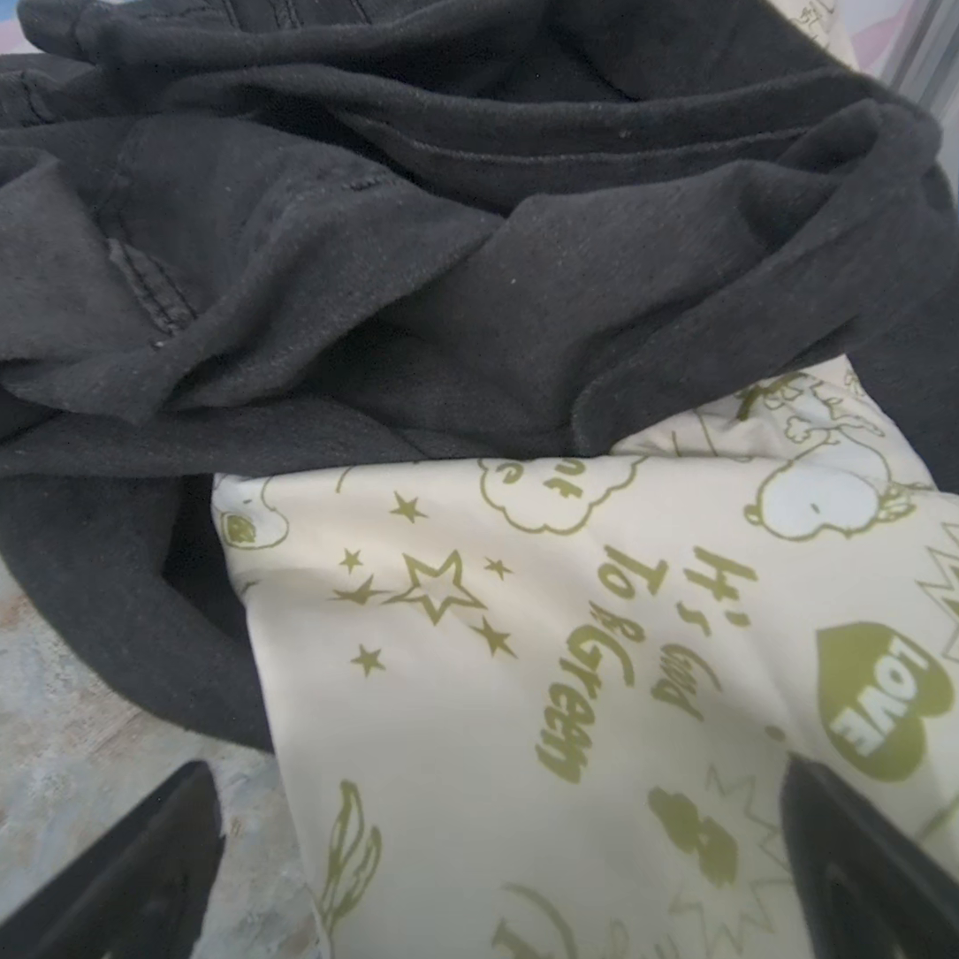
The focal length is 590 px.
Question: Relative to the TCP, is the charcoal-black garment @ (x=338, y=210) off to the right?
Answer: no

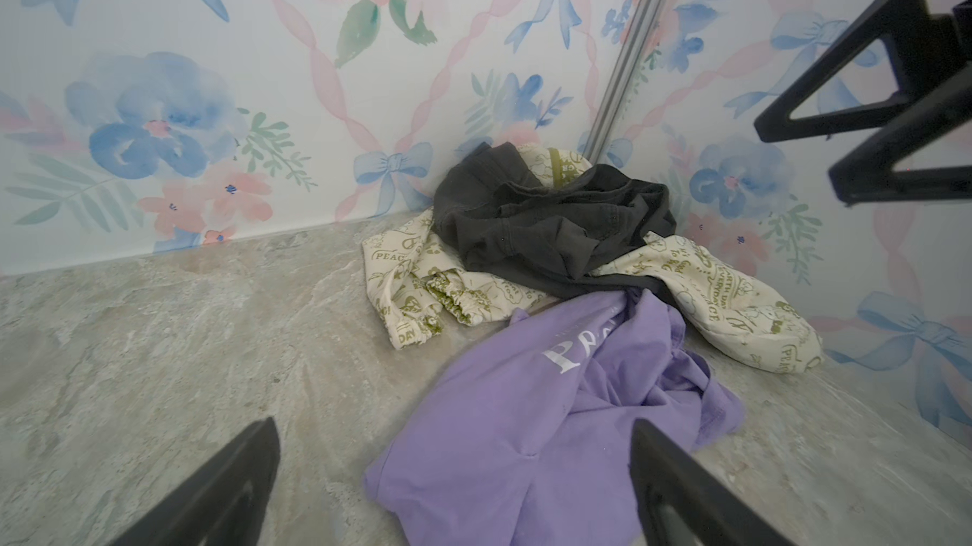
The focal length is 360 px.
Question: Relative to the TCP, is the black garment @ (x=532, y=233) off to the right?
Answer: yes

